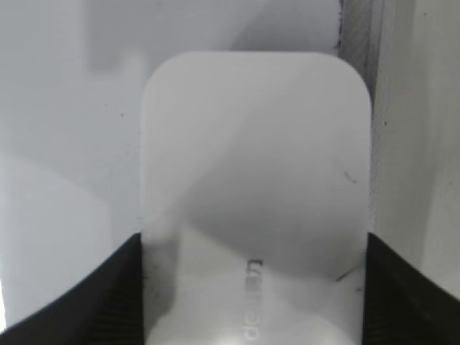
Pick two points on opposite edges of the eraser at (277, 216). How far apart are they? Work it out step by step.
Physical size ≈ 6.0 cm
Edge pixels: (143, 216), (368, 216)
Apparent size = 368 − 143 = 225 px
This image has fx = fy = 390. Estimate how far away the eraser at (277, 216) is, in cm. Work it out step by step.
Depth = focal length × physical size / apparent size = 390 × 6.0 / 225 = 10.4 cm
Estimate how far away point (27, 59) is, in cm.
13.2
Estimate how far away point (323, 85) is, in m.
0.101
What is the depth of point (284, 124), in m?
0.102
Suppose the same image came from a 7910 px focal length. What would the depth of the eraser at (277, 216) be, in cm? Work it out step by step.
Depth = focal length × physical size / apparent size = 7910 × 6.0 / 225 = 210.9 cm
